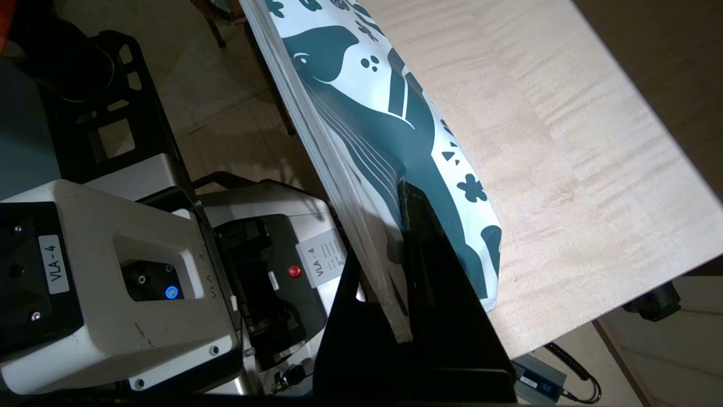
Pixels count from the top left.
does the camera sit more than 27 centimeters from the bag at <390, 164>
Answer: no
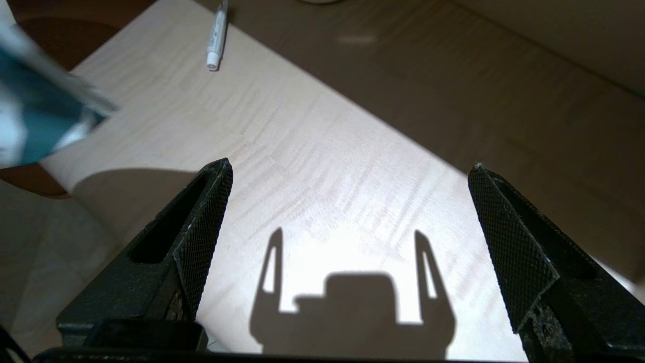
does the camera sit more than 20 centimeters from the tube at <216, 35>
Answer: yes
